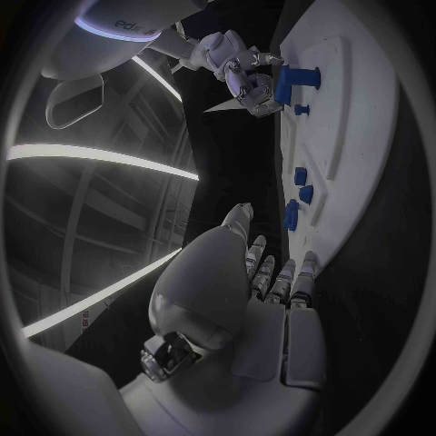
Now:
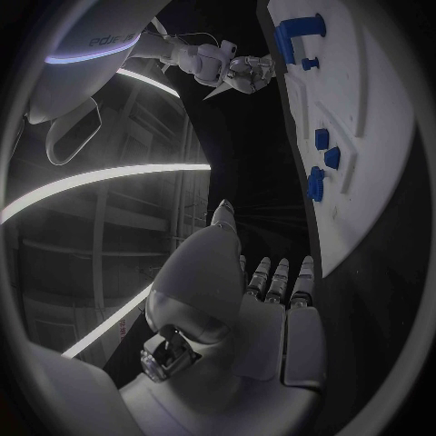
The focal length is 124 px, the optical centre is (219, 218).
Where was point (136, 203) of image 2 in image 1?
[119, 193]
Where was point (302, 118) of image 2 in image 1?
[289, 155]
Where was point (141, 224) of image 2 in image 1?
[120, 216]
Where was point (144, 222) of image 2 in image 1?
[124, 215]
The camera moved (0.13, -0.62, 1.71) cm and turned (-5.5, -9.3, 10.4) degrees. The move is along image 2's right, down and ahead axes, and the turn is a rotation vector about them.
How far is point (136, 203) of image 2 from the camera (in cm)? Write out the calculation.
Match in image 1: (119, 193)
Lens distortion: too large to triangulate
Depth ~ 192.2 cm
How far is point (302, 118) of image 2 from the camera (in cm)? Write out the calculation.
Match in image 1: (289, 155)
Lens distortion: too large to triangulate
Depth ~ 17.2 cm
